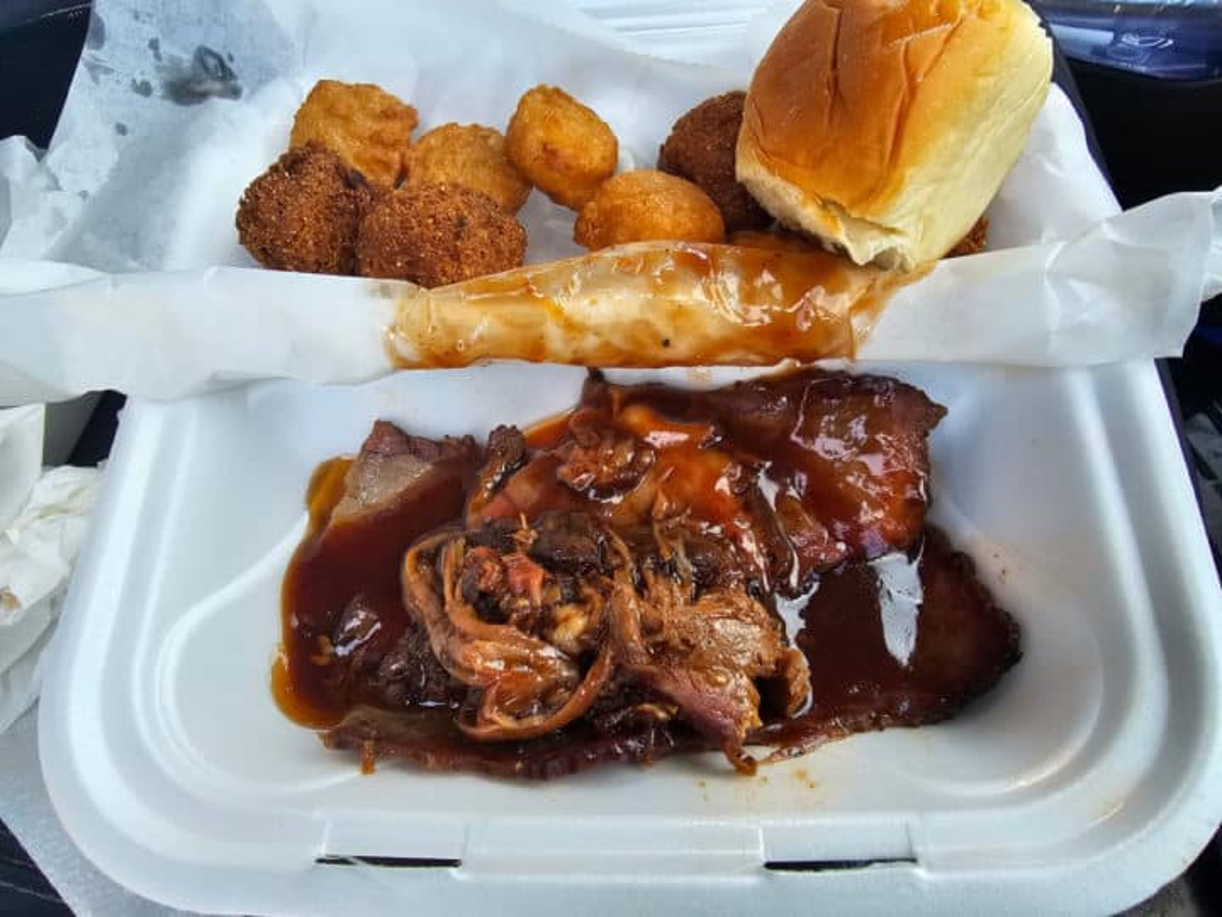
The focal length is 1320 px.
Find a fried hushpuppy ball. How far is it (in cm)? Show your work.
Position in the image: (437, 236)
Endpoints: (357, 236), (525, 236)
Span in pixels = 525 - 357 = 168 px
True span ≈ 4.0 cm
Depth = focal length · true span / span in pixels = 1320 · 4.0 / 168 = 31.4 cm
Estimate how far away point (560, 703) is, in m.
0.27
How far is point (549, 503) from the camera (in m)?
0.30
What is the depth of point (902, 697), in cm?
28.1
